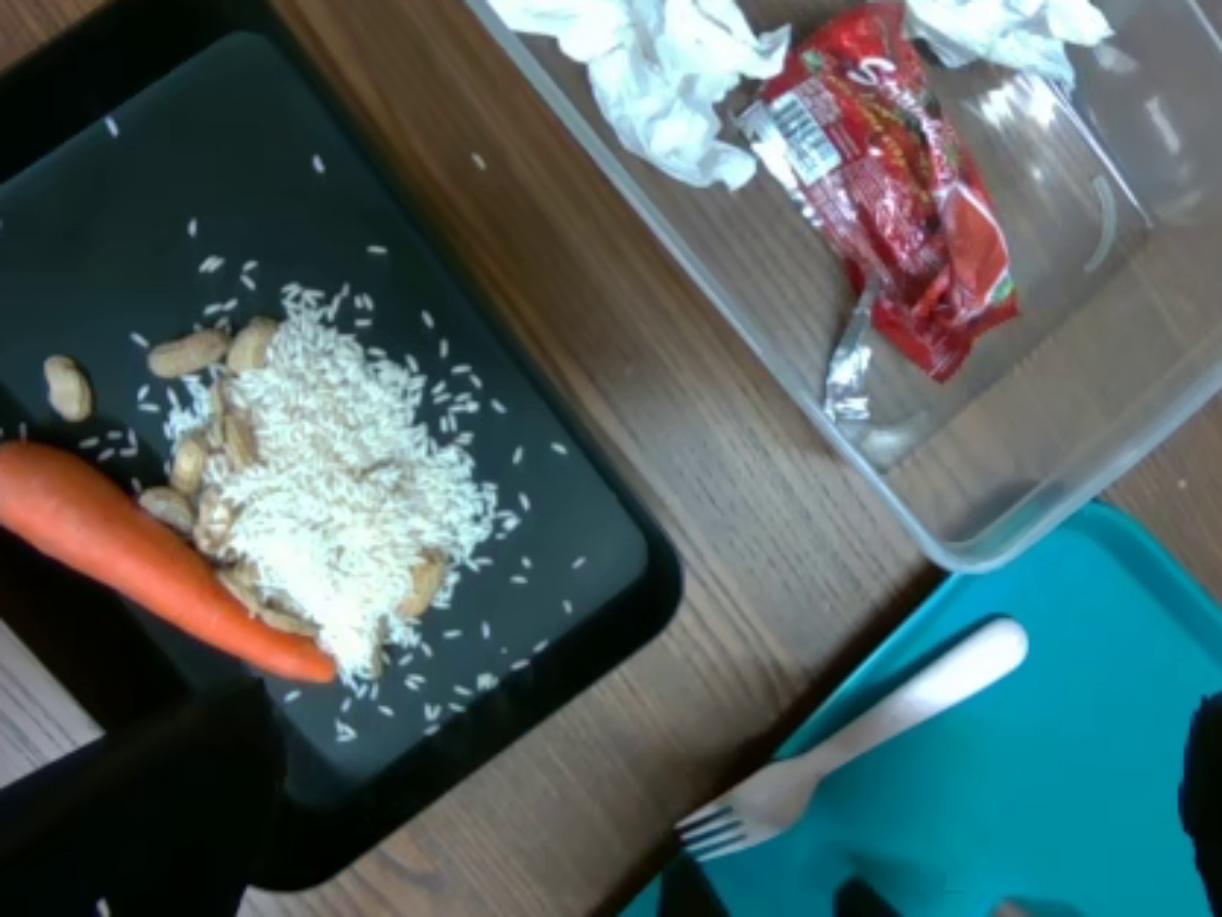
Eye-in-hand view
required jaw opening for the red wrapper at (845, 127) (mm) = 60
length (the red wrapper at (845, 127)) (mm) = 124
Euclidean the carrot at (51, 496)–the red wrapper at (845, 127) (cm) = 29.7
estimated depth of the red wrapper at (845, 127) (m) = 0.347
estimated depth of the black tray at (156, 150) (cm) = 33.0
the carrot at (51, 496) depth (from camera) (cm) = 30.8
